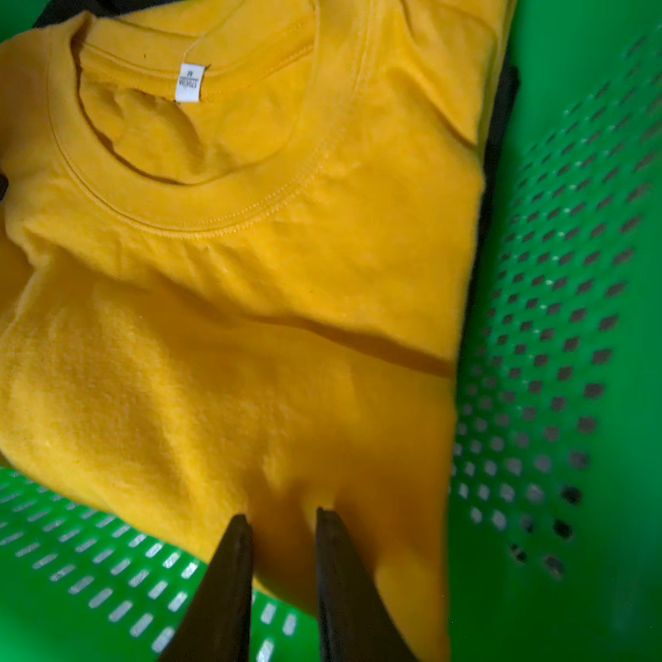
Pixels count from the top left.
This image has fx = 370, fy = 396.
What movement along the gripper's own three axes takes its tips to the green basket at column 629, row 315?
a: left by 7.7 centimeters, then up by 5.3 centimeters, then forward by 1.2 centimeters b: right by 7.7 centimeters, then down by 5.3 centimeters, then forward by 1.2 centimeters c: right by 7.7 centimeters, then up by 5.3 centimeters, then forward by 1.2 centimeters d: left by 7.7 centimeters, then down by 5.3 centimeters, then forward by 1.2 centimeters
c
